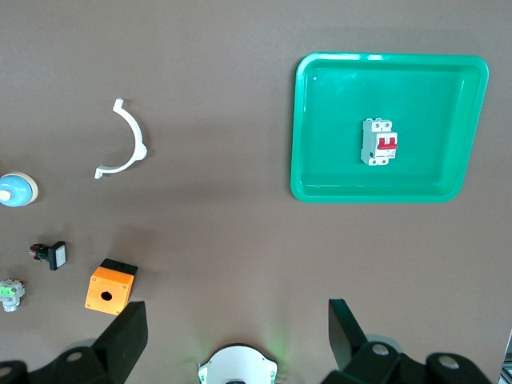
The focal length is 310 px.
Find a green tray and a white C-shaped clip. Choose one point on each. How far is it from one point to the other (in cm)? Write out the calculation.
Green tray: at (430, 95), depth ≈ 55.5 cm
White C-shaped clip: at (141, 151), depth ≈ 55.3 cm
Offset in the image plane ≈ 53.1 cm
Depth offset = 55.5 - 55.3 = 0.2 cm
Total distance = √(offset in the image plane² + depth offset²) = √(53.1² + 0.2²) = 53.1 cm
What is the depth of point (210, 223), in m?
0.623
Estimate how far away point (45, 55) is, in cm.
51.2
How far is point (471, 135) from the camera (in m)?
0.556
